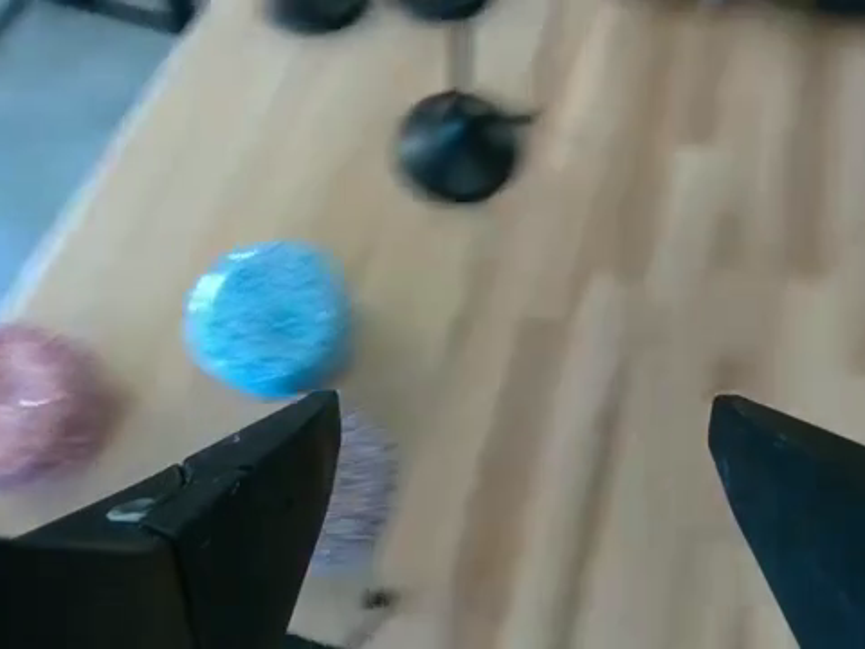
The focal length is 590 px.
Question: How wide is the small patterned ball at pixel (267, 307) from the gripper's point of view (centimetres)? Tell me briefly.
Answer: Roughly 6.4 cm.

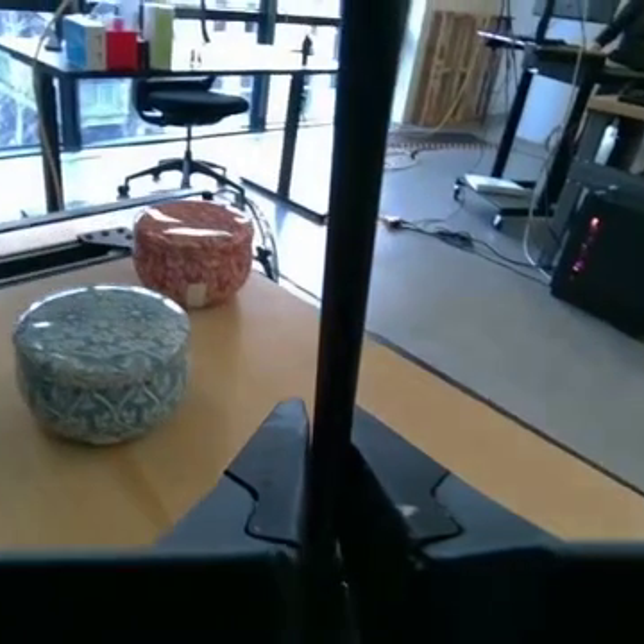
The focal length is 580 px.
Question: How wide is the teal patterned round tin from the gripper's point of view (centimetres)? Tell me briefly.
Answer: Roughly 5.8 cm.

